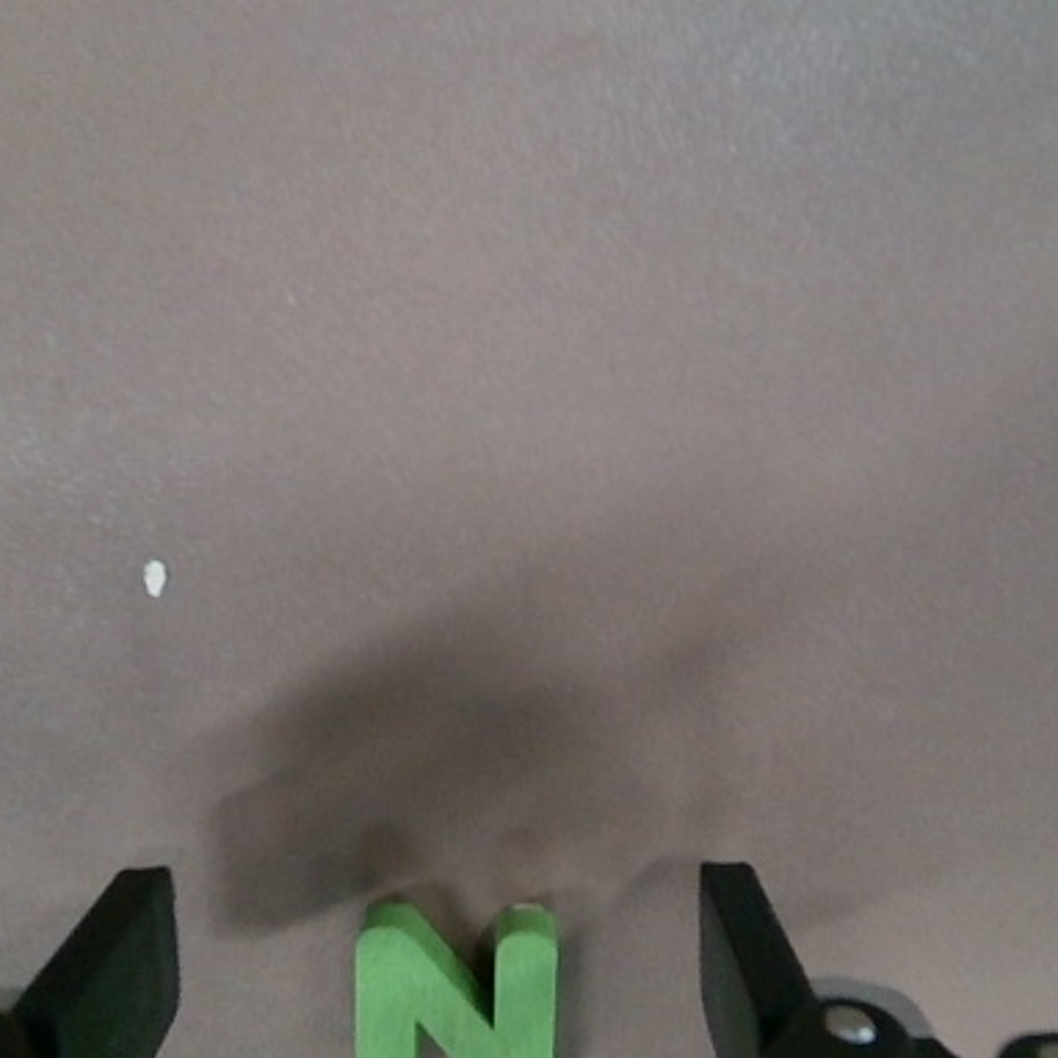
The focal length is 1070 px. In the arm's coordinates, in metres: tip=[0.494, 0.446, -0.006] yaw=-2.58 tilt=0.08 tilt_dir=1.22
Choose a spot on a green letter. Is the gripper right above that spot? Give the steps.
Green letter: at (410, 982)
Where the gripper would land: (435, 899)
Offset right in the picture ≈ -0.003 m
Offset up in the picture ≈ -0.008 m
Picture right, in the arm's axes = (cos(yaw), sin(yaw)) = (cos(-2.58), sin(-2.58)) = (-0.846, -0.533)
Picture up, in the arm's axes = (-sin(yaw), cos(yaw)) = (0.533, -0.846)
Move = offset right * picture right + offset up * picture up = -0.003 * (-0.846, -0.533) + (-0.008) * (0.533, -0.846) = (-0.002, 0.008) m
New position = tip + move = (0.494, 0.446) + (-0.002, 0.008) = (0.492, 0.454) m
Length of the move = sqrt((-0.002)^2 + 0.008^2) = 0.008 m
Lined up (within 0.02 m)? 0.008 < 0.02, so yes
